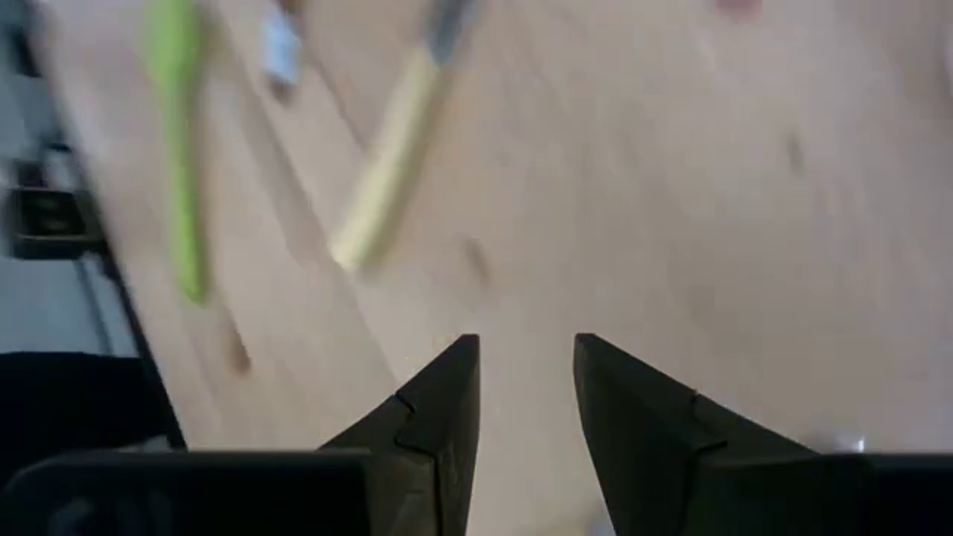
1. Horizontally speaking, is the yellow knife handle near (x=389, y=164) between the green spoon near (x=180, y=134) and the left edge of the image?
no
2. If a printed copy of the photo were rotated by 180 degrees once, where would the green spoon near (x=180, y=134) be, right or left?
right
